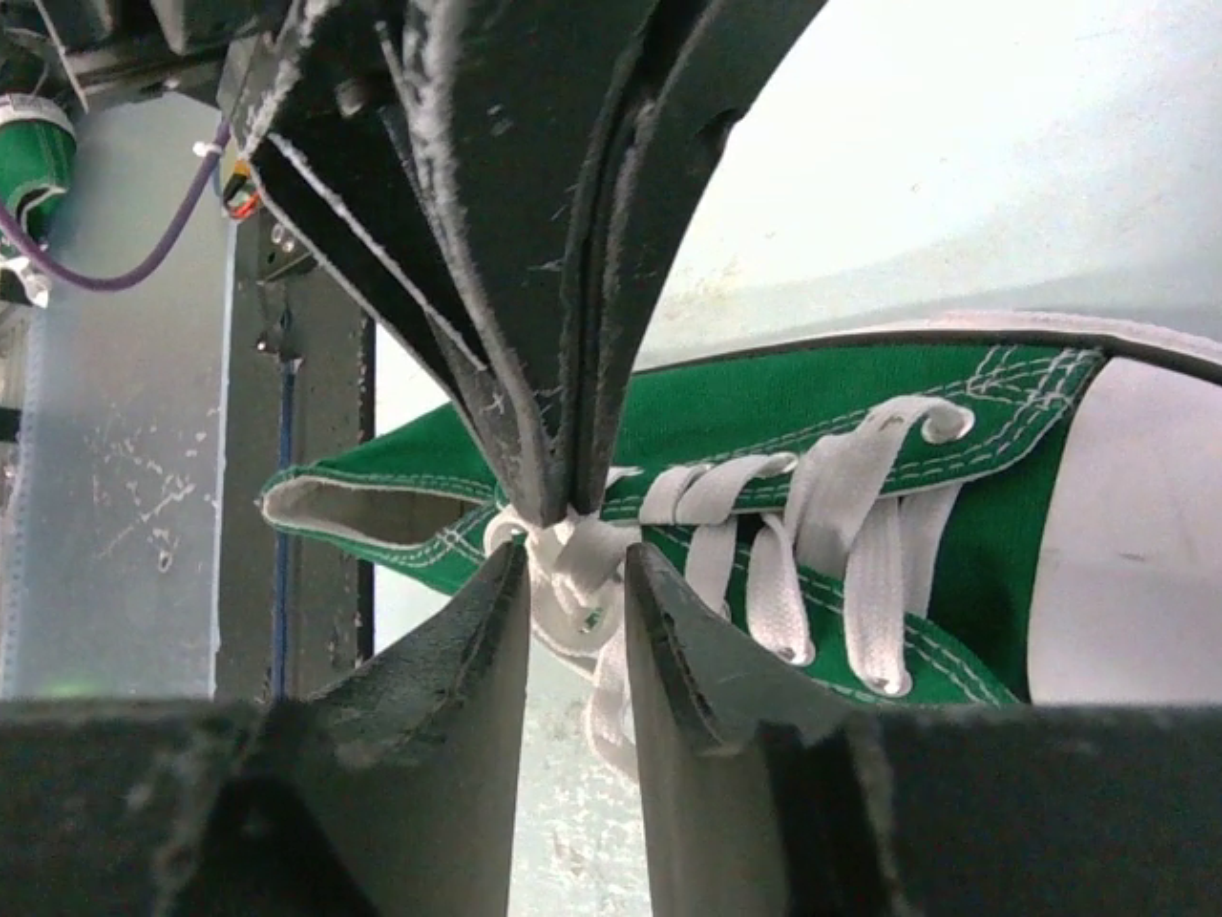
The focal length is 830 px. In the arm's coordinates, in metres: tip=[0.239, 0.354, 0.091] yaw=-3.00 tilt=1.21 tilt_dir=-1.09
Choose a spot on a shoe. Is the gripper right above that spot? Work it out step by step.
Shoe: pixel (1051, 516)
Going straight down, the gripper lands at: (587, 559)
Gap right in the picture ≈ 0.069 m
Gap up in the picture ≈ 0.005 m
Picture right, in the arm's axes = (cos(yaw), sin(yaw)) = (cos(-3.00), sin(-3.00)) = (-0.990, -0.141)
Picture up, in the arm's axes = (-sin(yaw), cos(yaw)) = (0.141, -0.990)
Move = gap right × picture right + gap up × picture up = 0.069 × (-0.990, -0.141) + 0.005 × (0.141, -0.990) = (-0.068, -0.015) m
New position = tip + move = (0.239, 0.354) + (-0.068, -0.015) = (0.171, 0.339) m
Distance to move = √((-0.068)² + (-0.015)²) = 0.070 m
Lined up (within 0.02 m)? 0.070 ≥ 0.02, so no
